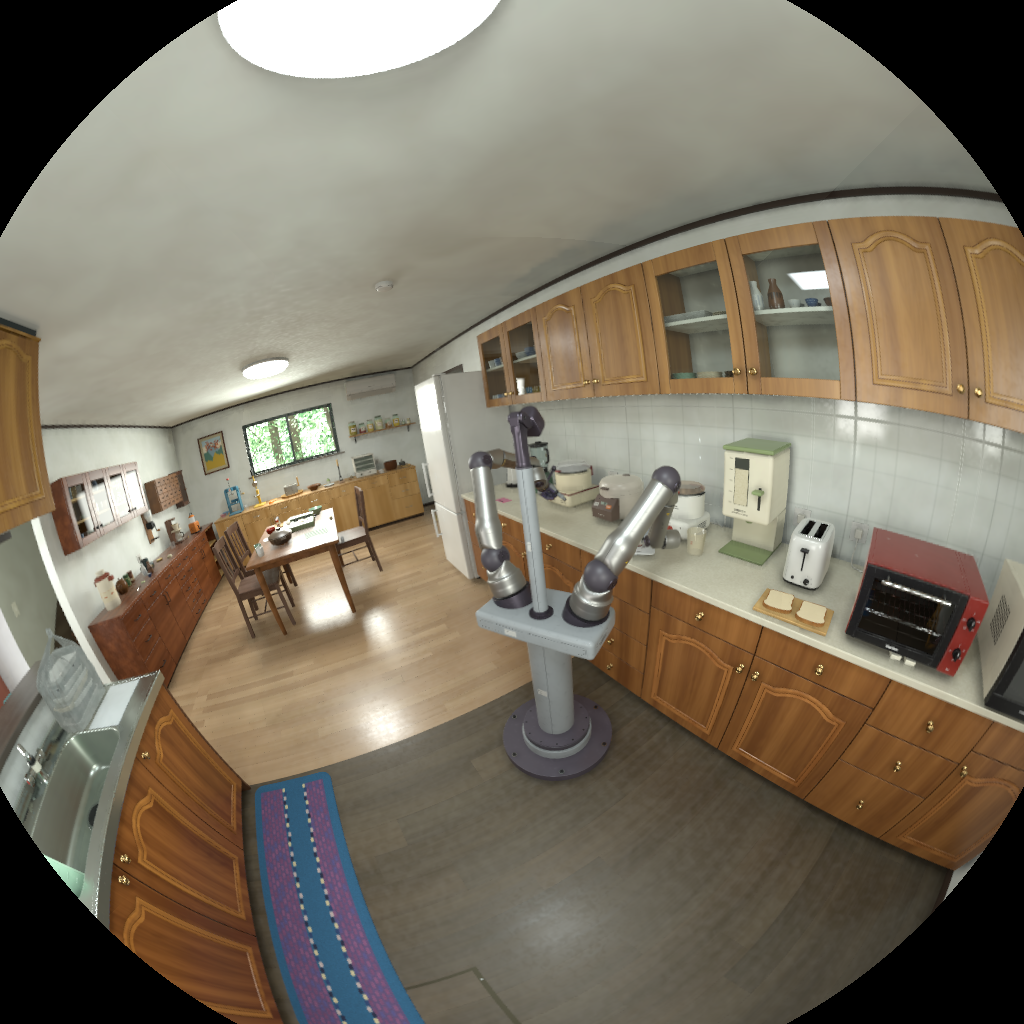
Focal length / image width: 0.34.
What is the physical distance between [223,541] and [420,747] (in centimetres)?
260.5

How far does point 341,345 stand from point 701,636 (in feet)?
11.719

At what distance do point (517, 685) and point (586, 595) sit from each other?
1123mm

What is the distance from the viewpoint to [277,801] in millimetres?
1040

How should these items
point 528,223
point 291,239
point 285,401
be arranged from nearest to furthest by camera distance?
point 291,239, point 528,223, point 285,401

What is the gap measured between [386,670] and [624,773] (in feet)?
5.326

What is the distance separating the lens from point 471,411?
9.279 ft

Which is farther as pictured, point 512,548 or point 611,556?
point 512,548

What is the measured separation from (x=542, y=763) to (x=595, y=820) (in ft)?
1.236

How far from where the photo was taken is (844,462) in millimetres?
948

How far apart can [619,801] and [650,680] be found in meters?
0.596

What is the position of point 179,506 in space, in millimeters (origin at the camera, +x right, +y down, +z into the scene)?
(-4723, -78, 3382)

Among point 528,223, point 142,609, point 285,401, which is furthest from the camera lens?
point 285,401

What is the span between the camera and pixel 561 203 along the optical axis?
1.042m

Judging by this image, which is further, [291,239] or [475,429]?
[475,429]

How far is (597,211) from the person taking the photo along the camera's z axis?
110.8cm

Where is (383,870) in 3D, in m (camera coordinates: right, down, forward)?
(-0.519, 1.447, 0.807)

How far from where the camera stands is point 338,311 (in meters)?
1.913

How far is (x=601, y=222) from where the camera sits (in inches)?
47.81

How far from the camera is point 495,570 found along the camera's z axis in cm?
129.3

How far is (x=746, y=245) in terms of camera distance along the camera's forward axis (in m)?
0.783

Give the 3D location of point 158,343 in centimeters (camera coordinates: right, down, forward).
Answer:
(-206.3, -98.3, 111.2)

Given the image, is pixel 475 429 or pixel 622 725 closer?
pixel 622 725
